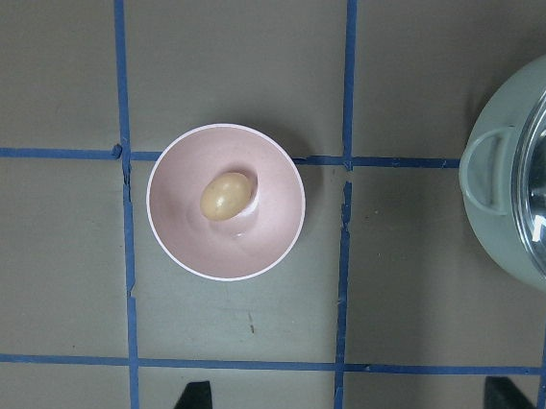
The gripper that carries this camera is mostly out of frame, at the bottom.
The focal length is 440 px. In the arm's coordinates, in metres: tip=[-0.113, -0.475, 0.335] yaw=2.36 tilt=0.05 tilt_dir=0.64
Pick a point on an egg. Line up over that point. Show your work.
Egg: at (227, 194)
Going straight down, the gripper lands at: (323, 238)
Offset right in the image: about -0.098 m
Offset up in the image: about 0.052 m
Image right, in the arm's axes = (cos(yaw), sin(yaw)) = (cos(2.36), sin(2.36)) = (-0.710, 0.704)
Image up, in the arm's axes = (-sin(yaw), cos(yaw)) = (-0.704, -0.710)
Move = offset right * image right + offset up * image up = -0.098 * (-0.710, 0.704) + 0.052 * (-0.704, -0.710) = (0.033, -0.106) m
Goal = tip + move = (-0.113, -0.475) + (0.033, -0.106) = (-0.080, -0.581) m
Length of the move = sqrt(0.033^2 + (-0.106)^2) = 0.111 m
Already lined up (within 0.02 m)? 0.111 >= 0.02, so no
